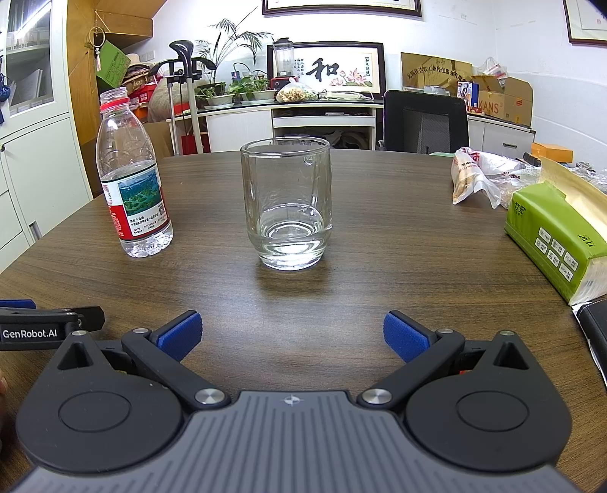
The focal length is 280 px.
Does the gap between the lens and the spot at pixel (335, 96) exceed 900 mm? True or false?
True.

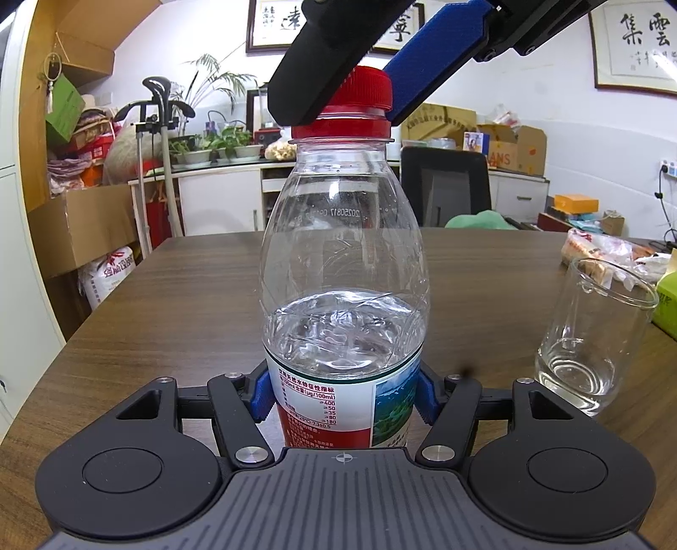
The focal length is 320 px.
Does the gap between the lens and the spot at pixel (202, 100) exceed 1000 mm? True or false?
True.

